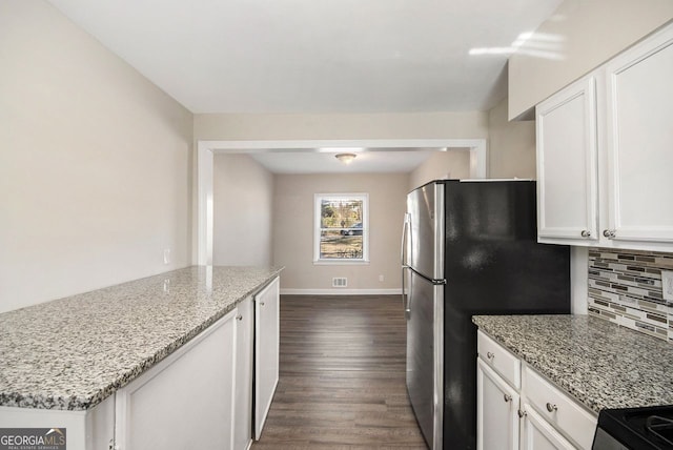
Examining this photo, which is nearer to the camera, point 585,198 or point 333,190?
point 585,198

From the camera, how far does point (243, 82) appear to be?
86.6 inches

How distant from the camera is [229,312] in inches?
58.5

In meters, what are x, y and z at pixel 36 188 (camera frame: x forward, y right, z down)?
(1.37, -1.32, -0.16)

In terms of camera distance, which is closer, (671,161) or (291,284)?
(671,161)

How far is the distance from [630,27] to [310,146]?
207 cm

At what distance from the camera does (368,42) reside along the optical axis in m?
1.72

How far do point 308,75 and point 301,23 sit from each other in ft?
1.71

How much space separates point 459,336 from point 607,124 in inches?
46.8

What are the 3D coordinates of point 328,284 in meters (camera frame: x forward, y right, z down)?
(6.30, -0.16, 1.20)

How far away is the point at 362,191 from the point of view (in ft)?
20.8

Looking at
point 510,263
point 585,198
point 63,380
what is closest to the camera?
point 63,380

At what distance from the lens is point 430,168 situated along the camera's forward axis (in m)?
4.68

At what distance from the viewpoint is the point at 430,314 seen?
5.94 feet

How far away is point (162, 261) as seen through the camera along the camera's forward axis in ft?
7.66

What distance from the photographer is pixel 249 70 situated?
205 cm

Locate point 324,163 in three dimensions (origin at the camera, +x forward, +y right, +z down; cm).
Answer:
(529, -21, -104)

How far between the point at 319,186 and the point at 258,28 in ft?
15.5

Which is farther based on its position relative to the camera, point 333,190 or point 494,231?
point 333,190

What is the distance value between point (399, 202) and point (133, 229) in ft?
16.5

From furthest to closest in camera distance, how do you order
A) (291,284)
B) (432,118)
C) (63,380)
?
(291,284)
(432,118)
(63,380)

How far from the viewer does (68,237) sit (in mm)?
1532

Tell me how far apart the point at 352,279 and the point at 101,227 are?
497cm
